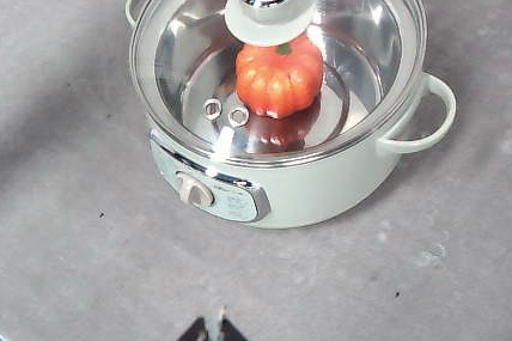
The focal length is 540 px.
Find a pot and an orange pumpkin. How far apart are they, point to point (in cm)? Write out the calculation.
Pot: at (298, 199), depth ≈ 44.5 cm
Orange pumpkin: at (279, 80), depth ≈ 46.4 cm
Difference in the image plane ≈ 10.4 cm
Depth difference = 46.4 − 44.5 = 1.9 cm
Straight-line distance = √(difference in the image plane² + depth difference²) = √(10.4² + 1.9²) = 10.6 cm
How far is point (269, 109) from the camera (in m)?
0.487
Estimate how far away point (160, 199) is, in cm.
55.8
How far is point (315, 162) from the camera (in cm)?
39.8
